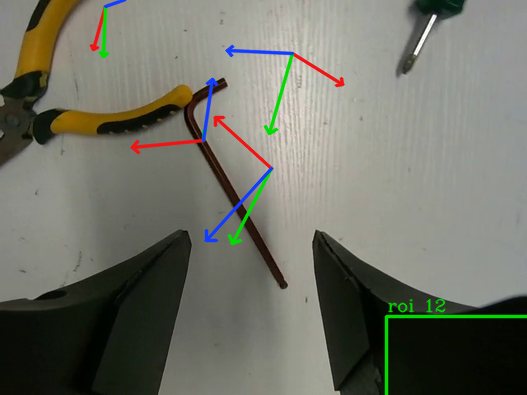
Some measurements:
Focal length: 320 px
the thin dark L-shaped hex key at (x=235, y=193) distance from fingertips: 0.072 m
